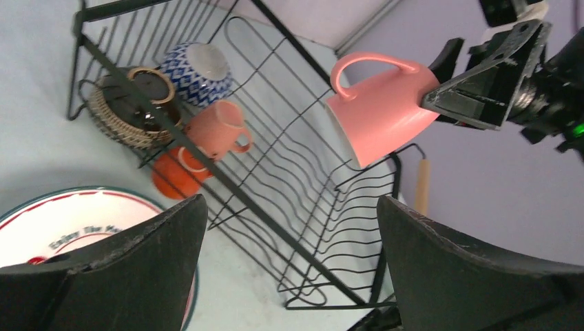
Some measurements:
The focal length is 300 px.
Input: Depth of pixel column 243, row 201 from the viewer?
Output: ~293 millimeters
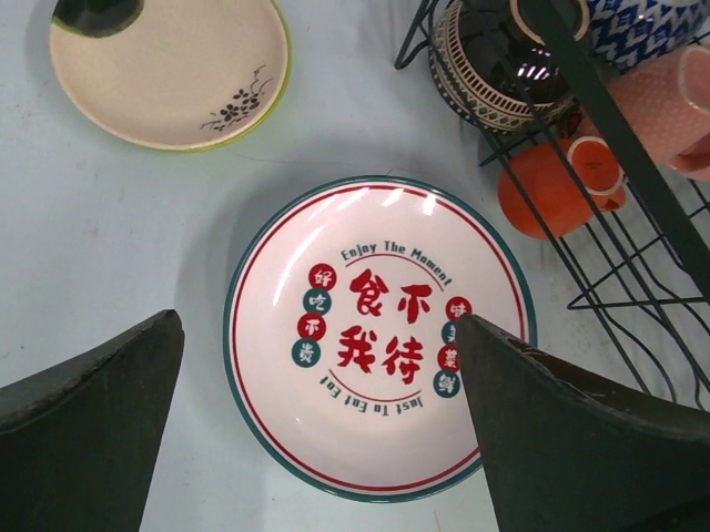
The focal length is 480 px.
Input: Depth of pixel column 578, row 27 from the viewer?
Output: ~303 millimeters
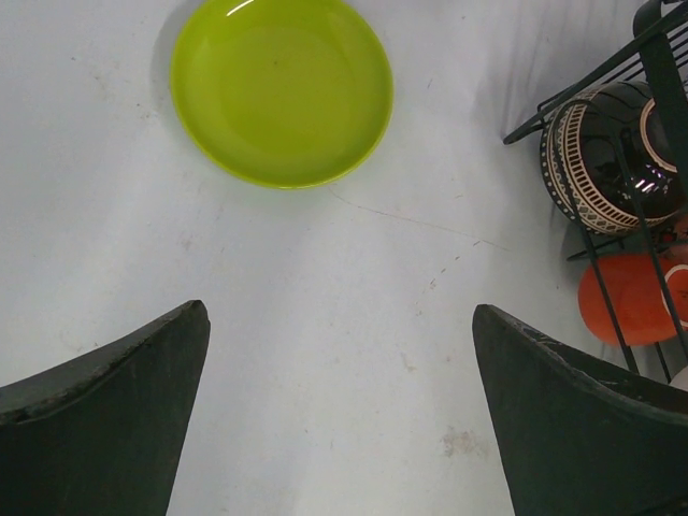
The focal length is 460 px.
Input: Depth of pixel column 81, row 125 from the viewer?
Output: ~302 millimeters
